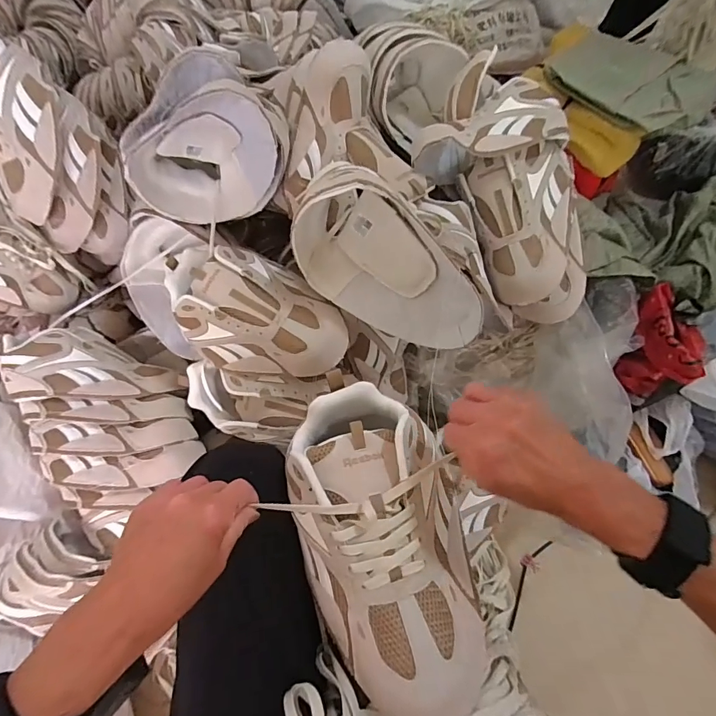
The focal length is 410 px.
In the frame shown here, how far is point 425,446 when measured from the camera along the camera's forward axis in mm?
385

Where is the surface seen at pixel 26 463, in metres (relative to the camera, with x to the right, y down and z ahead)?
(-0.458, 0.146, 0.567)

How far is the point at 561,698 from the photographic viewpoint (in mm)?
602

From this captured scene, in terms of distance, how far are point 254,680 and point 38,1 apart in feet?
5.159

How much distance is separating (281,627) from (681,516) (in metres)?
0.303

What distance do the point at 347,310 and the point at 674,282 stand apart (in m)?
0.692

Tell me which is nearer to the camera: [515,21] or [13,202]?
[13,202]

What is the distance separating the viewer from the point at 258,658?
0.319 m

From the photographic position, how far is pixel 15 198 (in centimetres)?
55.8

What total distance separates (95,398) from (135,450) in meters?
0.099

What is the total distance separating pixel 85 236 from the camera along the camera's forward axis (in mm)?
648

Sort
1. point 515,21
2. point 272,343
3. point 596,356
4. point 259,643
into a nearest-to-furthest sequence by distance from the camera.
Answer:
point 259,643 → point 272,343 → point 596,356 → point 515,21

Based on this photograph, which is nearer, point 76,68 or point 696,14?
point 696,14

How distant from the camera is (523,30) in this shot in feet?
3.447

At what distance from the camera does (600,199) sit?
934 millimetres

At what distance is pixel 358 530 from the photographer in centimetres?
32.6

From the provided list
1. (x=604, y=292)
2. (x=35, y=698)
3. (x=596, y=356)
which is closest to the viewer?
(x=35, y=698)

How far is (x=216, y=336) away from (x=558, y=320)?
1.601 feet

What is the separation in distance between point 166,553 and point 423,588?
0.195 meters

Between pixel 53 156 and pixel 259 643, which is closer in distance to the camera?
pixel 259 643

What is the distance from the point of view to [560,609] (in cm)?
64.8

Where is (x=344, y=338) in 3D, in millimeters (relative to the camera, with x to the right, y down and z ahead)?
(-18, -25, 530)

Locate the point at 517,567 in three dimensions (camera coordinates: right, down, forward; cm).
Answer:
(26.3, 34.5, 67.4)
